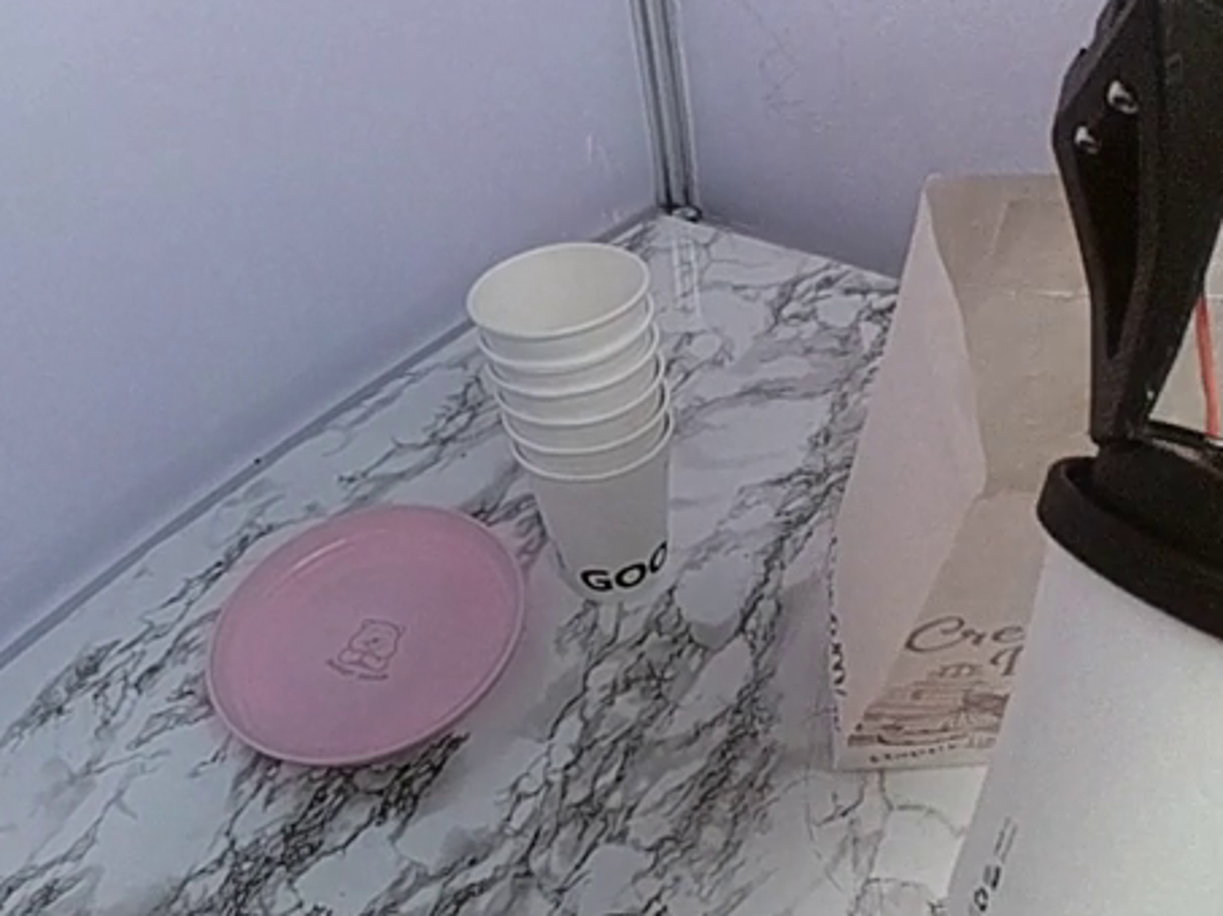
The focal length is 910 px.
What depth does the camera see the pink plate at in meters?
0.555 m.
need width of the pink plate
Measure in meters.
0.194 m.
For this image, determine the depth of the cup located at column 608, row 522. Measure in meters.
0.483 m.
